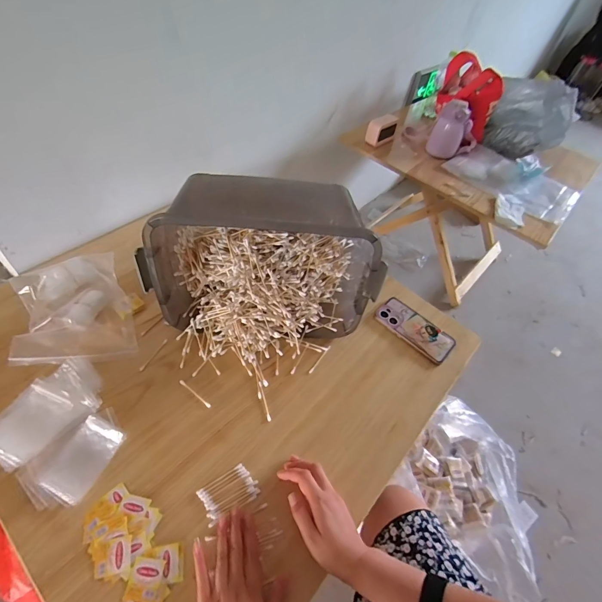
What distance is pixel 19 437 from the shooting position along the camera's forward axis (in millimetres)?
504

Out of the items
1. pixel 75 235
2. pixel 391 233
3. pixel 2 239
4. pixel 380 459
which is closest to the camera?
pixel 380 459

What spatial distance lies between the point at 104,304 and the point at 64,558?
0.40m

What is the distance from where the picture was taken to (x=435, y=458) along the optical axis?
0.98 metres

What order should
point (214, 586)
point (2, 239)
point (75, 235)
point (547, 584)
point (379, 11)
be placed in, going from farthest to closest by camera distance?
point (379, 11), point (547, 584), point (75, 235), point (2, 239), point (214, 586)

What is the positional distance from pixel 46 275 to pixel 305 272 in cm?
48.5

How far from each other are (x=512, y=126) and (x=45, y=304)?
1610 mm

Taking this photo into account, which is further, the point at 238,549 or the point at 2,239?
the point at 2,239

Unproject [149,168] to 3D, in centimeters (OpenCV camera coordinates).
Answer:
(-37.9, -33.1, 86.0)

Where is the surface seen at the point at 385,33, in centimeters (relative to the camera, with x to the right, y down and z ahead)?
(29.9, -95.1, 122.2)

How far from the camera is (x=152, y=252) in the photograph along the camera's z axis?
52.5 cm

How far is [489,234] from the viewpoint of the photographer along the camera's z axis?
1.78 metres

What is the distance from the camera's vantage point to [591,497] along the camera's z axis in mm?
1213

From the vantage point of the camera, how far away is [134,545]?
45.4 cm

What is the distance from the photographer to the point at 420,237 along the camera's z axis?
167.4 cm

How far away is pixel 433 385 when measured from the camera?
0.65 m

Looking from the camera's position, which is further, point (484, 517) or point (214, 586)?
point (484, 517)

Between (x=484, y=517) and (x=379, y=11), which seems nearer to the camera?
(x=484, y=517)

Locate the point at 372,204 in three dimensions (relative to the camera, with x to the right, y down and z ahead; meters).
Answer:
(0.402, -0.540, 1.931)

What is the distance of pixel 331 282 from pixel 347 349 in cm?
13.6

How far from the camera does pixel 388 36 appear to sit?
1257mm

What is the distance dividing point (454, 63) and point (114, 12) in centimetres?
111.2

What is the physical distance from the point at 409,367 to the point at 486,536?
1.784 feet
